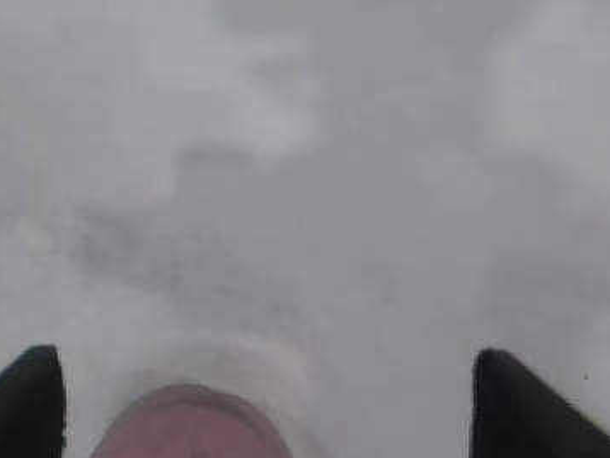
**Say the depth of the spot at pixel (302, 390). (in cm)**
25.0 cm

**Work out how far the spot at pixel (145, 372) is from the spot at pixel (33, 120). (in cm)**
7.9 cm

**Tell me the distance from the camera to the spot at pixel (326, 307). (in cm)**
24.6 cm

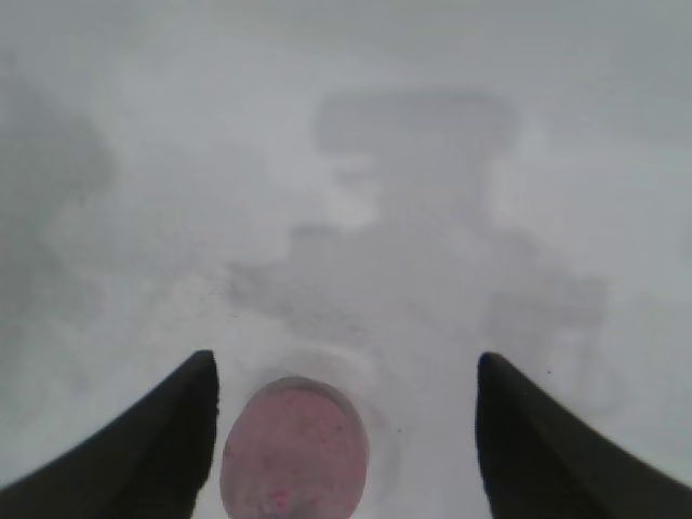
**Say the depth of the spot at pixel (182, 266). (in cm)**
25.1 cm

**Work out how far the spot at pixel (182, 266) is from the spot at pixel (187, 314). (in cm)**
2.2 cm

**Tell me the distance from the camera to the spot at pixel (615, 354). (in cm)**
23.5 cm

